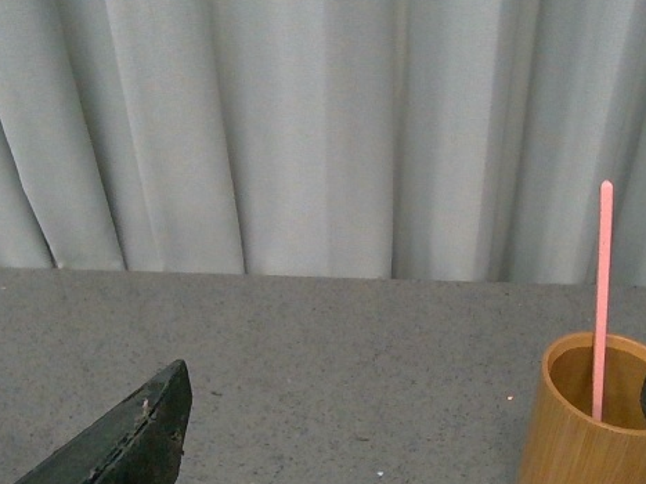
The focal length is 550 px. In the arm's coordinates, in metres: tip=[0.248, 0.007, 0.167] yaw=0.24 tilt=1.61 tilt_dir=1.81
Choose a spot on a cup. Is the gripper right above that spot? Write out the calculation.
Cup: pixel (588, 483)
Spot straight below the gripper: below the image
Error right in the image ≈ 0.113 m
Error up in the image ≈ 0.131 m
Image right, in the arm's axes = (cos(yaw), sin(yaw)) = (cos(0.24), sin(0.24)) = (0.971, 0.238)
Image up, in the arm's axes = (-sin(yaw), cos(yaw)) = (-0.238, 0.971)
Move = error right * image right + error up * image up = 0.113 * (0.971, 0.238) + 0.131 * (-0.238, 0.971) = (0.079, 0.154) m
New position = tip + move = (0.248, 0.007) + (0.079, 0.154) = (0.327, 0.161) m
Length of the move = sqrt(0.079^2 + 0.154^2) = 0.173 m
Lined up (within 0.02 m)? 0.173 >= 0.02, so no
